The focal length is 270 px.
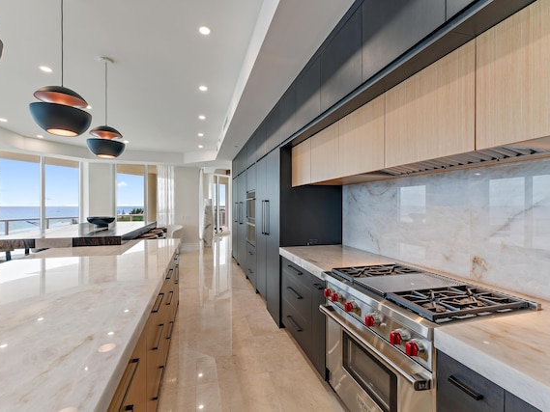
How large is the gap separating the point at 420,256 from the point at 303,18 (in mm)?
1840

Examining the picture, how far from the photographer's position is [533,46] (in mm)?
955

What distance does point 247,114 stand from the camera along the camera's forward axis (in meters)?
3.54

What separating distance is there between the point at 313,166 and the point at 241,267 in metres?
3.79

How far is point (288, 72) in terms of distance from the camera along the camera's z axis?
246 cm

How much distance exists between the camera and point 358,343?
5.13ft

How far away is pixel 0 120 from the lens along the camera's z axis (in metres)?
4.94

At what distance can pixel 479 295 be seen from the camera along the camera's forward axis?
4.40 feet

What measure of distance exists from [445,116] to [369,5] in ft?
2.58

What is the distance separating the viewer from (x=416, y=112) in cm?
142

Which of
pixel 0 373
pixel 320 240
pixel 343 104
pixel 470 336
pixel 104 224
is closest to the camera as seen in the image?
pixel 0 373

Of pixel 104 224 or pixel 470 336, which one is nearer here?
pixel 470 336

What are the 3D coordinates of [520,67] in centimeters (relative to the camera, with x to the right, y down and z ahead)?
(87, -49, 98)

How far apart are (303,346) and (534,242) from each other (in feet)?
5.90

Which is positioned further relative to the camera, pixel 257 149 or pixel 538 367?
pixel 257 149

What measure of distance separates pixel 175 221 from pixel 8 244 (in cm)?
606

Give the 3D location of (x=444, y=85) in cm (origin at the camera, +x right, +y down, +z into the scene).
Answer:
(78, -56, 127)

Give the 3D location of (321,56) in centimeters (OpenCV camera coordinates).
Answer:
(35, -115, 206)

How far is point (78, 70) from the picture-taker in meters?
3.06

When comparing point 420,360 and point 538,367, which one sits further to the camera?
point 420,360

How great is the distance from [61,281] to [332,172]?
195 cm

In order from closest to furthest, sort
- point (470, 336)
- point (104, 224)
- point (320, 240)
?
point (470, 336)
point (320, 240)
point (104, 224)

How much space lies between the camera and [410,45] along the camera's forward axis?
1248mm
